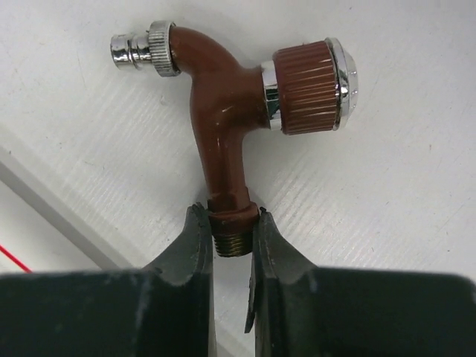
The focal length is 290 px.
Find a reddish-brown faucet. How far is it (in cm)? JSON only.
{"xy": [300, 92], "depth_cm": 11.2}
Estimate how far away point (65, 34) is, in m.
0.137
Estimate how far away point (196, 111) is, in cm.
12.0
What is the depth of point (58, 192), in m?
0.148
